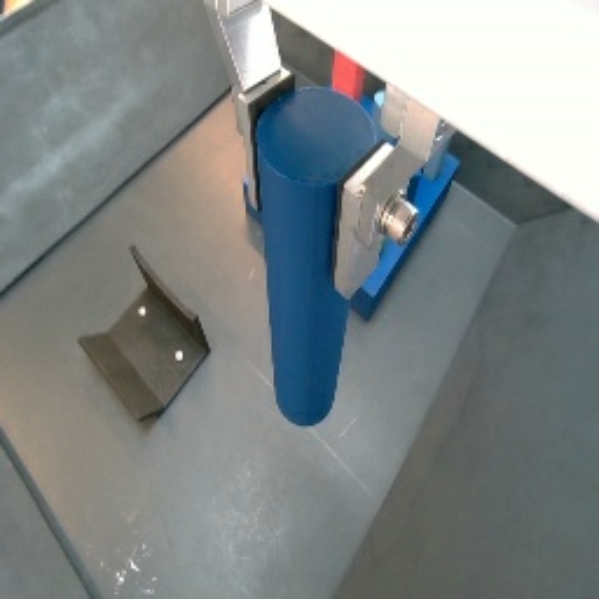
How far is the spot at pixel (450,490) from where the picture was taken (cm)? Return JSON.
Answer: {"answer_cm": 35.7}
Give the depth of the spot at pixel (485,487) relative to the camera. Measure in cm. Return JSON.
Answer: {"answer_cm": 33.6}
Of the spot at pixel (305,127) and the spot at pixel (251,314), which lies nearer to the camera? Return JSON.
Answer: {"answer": "spot at pixel (305,127)"}
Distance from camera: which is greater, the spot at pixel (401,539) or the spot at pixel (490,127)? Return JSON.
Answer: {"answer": "spot at pixel (401,539)"}
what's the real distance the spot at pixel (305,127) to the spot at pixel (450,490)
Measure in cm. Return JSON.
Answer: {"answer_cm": 33.4}
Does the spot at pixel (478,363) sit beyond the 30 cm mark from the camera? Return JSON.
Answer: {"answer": true}
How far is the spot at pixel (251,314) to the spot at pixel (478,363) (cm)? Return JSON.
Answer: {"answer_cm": 28.9}
